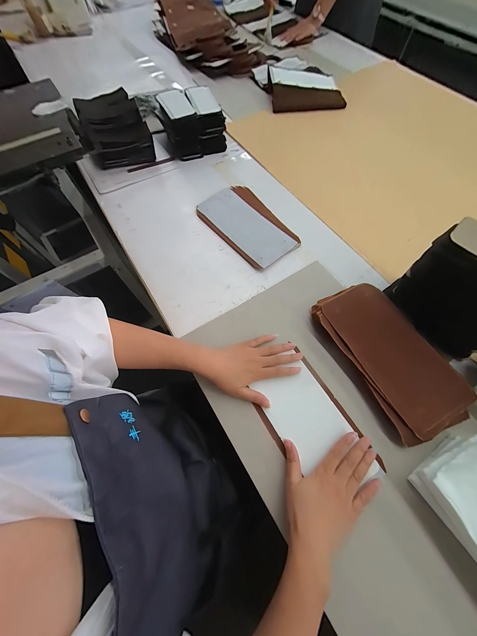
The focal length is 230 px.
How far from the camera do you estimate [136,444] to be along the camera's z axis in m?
0.253

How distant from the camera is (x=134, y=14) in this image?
990mm

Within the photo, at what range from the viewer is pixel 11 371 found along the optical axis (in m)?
0.202

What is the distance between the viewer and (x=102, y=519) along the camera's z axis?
0.181 m

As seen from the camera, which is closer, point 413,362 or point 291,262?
point 413,362

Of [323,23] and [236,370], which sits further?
[323,23]

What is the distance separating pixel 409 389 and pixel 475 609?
0.269m

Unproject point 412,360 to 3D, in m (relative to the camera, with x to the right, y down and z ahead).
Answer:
(0.281, 0.069, 0.367)

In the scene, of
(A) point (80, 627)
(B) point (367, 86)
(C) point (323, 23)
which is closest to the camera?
(A) point (80, 627)

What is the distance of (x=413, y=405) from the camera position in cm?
35.1

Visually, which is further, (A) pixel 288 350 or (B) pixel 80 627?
(A) pixel 288 350

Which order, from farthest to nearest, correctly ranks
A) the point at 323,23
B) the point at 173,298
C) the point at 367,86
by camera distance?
the point at 323,23 → the point at 367,86 → the point at 173,298

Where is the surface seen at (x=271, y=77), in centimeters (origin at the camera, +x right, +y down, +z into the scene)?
(11.5, -83.5, 78.6)

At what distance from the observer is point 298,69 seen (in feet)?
2.734

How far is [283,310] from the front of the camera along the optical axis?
46.8 centimetres

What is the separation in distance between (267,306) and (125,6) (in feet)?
5.135

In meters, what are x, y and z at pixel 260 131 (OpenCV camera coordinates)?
(0.079, -0.661, 0.804)

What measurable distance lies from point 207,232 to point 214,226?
0.94 inches

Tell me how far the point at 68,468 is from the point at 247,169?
72.2 cm

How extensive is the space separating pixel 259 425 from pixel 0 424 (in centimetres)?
32.1

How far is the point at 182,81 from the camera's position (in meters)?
0.894

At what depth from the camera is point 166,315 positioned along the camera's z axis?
1.501 feet

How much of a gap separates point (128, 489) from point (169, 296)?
1.105ft
